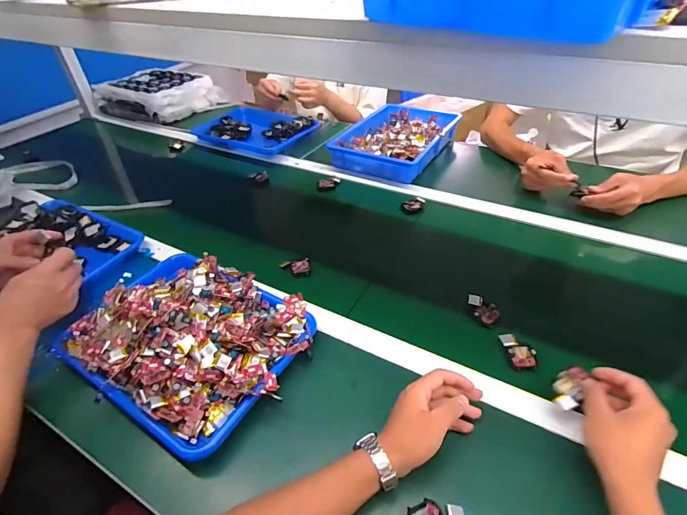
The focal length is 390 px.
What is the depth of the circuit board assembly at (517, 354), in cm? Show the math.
Edges: (510, 333), (529, 370)
Real size ~ 6.0 cm
Apparent size = sqrt((529 - 510)**2 + (370 - 333)**2) = 42 px
Depth = focal length * real size / apparent size = 390 * 6.0 / 42 = 55.7 cm
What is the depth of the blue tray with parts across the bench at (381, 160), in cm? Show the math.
Edges: (326, 149), (461, 117)
Real size ~ 38.4 cm
Apparent size = sqrt((461 - 326)**2 + (149 - 117)**2) = 139 px
Depth = focal length * real size / apparent size = 390 * 38.4 / 139 = 107.7 cm
